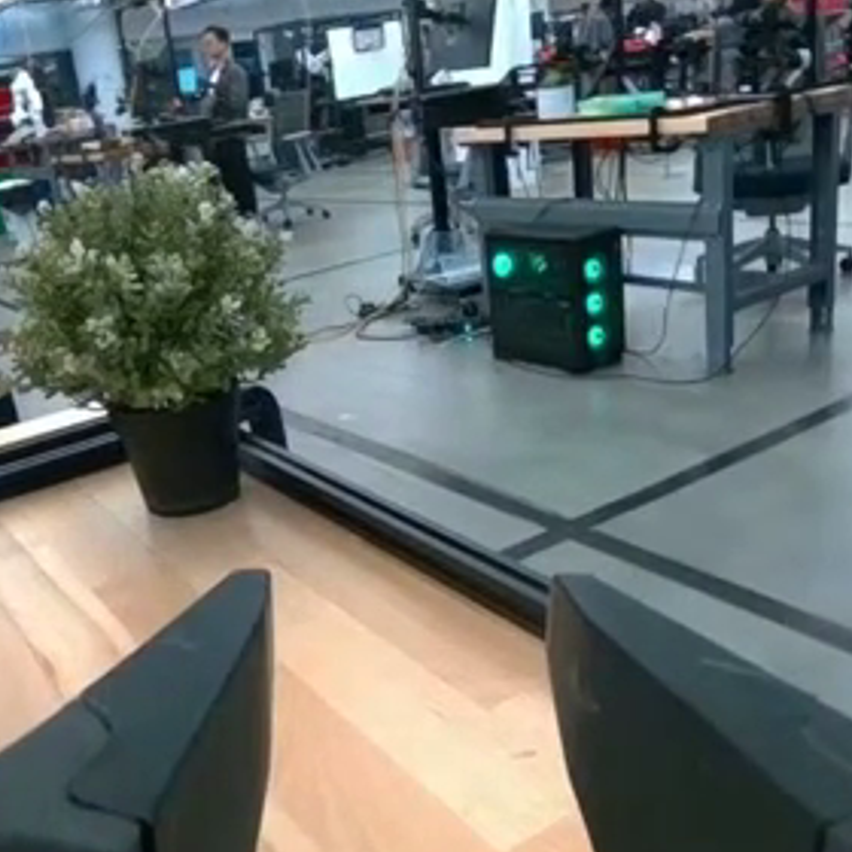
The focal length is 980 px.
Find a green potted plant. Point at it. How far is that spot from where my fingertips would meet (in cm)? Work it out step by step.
Where the fingertips would meet: at (412, 633), depth ≈ 10.9 cm
Green potted plant: at (159, 311), depth ≈ 56.8 cm
Forward = object depth − fingertip depth = 56.8 − 10.9 = 45.9 cm
Right of the fingertips ≈ -10.2 cm
Down from the fingertips ≈ -10.8 cm
Distance = √(forward² + right² + down²) = √(45.9² + (-10.2)² + (-10.8)²) = 48.2 cm
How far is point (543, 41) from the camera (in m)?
4.106
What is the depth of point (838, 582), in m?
2.099
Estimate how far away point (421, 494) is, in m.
2.871
